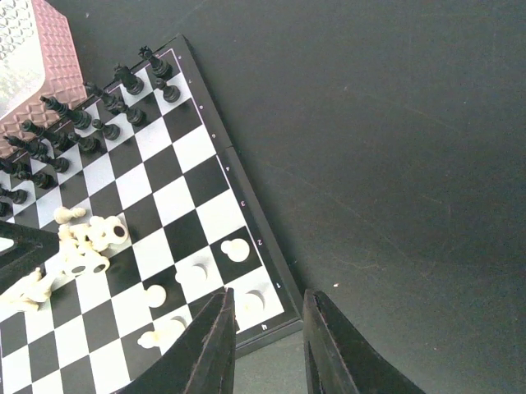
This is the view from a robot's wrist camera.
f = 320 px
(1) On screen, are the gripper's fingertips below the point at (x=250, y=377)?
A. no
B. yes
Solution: A. no
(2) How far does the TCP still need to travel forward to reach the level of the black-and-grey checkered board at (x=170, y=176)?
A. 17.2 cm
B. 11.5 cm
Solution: A. 17.2 cm
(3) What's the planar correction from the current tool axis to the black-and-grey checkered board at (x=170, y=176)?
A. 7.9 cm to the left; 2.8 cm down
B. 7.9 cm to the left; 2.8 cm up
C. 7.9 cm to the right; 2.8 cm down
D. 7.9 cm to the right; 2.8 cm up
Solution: A. 7.9 cm to the left; 2.8 cm down
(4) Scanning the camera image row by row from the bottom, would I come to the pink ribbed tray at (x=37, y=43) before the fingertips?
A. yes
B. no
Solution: B. no
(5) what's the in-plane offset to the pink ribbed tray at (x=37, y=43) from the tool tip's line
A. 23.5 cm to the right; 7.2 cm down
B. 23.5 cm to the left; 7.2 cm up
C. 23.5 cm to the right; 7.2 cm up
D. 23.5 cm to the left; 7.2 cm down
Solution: B. 23.5 cm to the left; 7.2 cm up
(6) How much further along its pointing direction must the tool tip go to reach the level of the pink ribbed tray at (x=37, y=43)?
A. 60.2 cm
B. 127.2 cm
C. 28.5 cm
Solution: C. 28.5 cm
